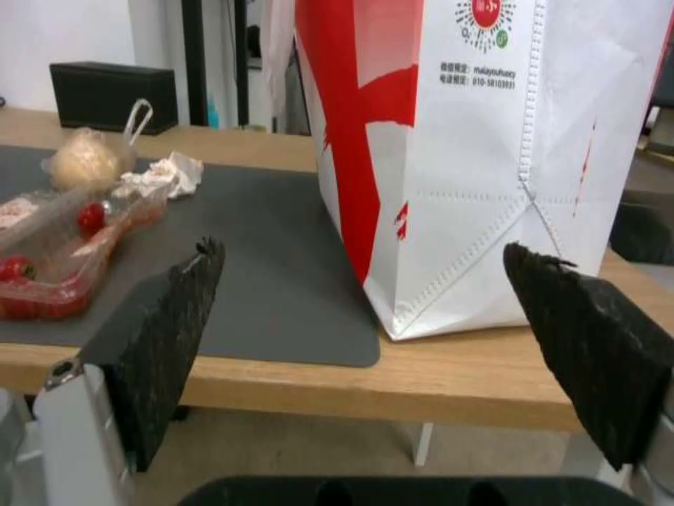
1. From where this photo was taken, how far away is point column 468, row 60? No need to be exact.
24 centimetres
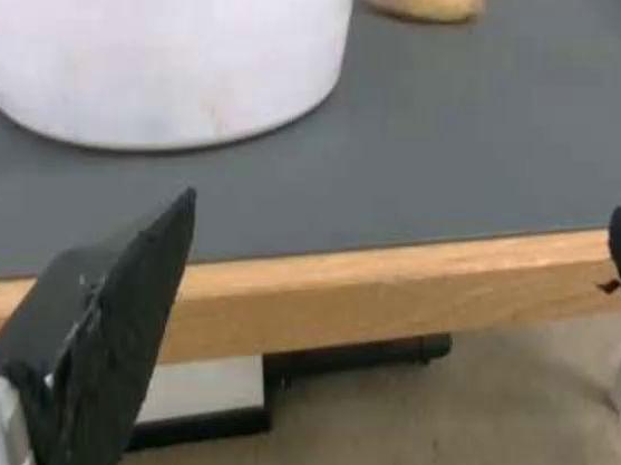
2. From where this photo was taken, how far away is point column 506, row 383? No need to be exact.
123 centimetres
